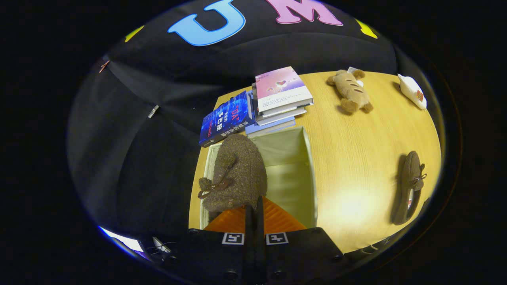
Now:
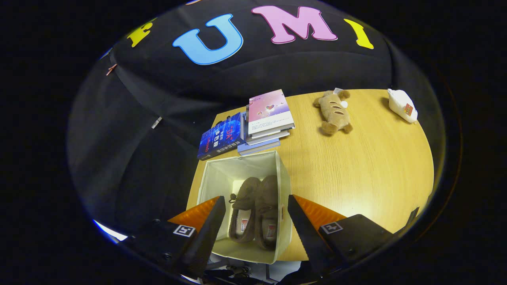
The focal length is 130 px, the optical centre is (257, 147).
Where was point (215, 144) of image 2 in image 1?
[219, 127]
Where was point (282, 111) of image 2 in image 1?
[296, 86]
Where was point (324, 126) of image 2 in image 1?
[345, 103]
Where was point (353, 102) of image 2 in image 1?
[367, 83]
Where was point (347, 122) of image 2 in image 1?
[368, 101]
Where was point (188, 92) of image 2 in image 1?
[186, 76]
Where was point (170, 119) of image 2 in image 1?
[167, 106]
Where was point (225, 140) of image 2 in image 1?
[230, 121]
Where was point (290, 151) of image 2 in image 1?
[308, 131]
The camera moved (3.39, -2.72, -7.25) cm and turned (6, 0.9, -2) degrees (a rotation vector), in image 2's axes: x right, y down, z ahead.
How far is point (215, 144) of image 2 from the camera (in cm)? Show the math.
Same point in image 1: (219, 127)
Lens distortion: small
With the camera's turn undone = (219, 127) rotated by (-6, -0.9, 2) degrees = (218, 139)
Disparity in y = 139 - 144 = -5 px, too small to triangulate
Estimated depth: about 55.1 cm
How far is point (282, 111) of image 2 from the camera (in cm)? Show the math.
Same point in image 1: (296, 86)
Lens distortion: too large to triangulate
Estimated depth: about 44.5 cm
